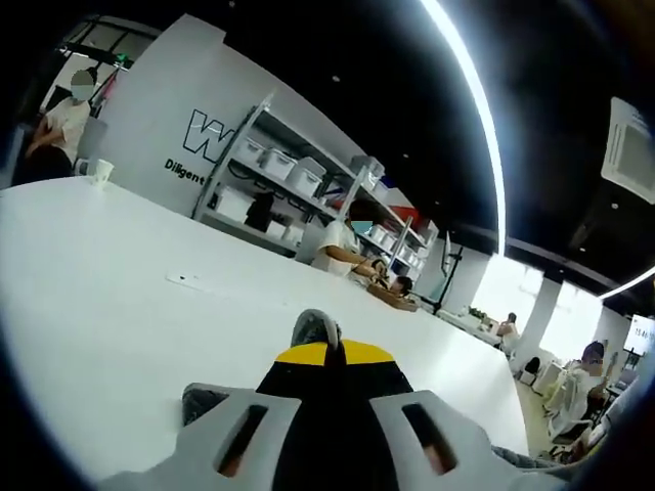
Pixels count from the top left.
Between point column 440, row 118 and point column 384, row 204, which is further from where the shot was taken?
Point column 384, row 204.
Between point column 488, row 143 and point column 309, row 207, which is further from where the shot was taken?
Point column 309, row 207.
Between point column 444, row 359 and point column 460, row 386, which is further from where the shot was taken?
Point column 444, row 359.
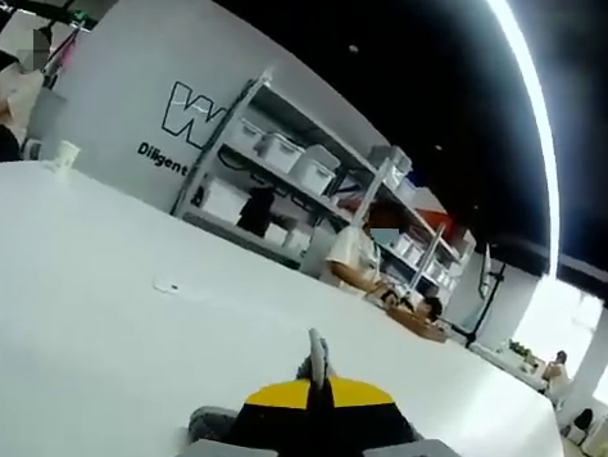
Between point column 150, row 289 and point column 164, row 444, which is further from where the shot was taken?
Point column 150, row 289.
Between point column 240, row 281 and point column 218, row 320, which is further from where the shot was taken?
Point column 240, row 281.
Between point column 186, row 421 and point column 154, row 295, which is further from where the shot was taken?
Point column 154, row 295.
